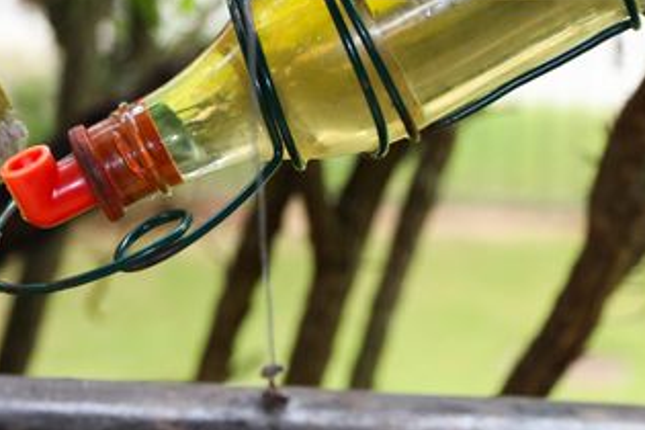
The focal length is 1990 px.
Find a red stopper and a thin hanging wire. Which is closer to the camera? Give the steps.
Red stopper: pixel (46, 187), depth ≈ 122.7 cm
Thin hanging wire: pixel (261, 226), depth ≈ 140.2 cm
Comparison: 122.7 < 140.2
Answer: red stopper
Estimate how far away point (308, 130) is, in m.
1.29
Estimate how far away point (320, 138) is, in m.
1.30
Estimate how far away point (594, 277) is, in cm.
196.5
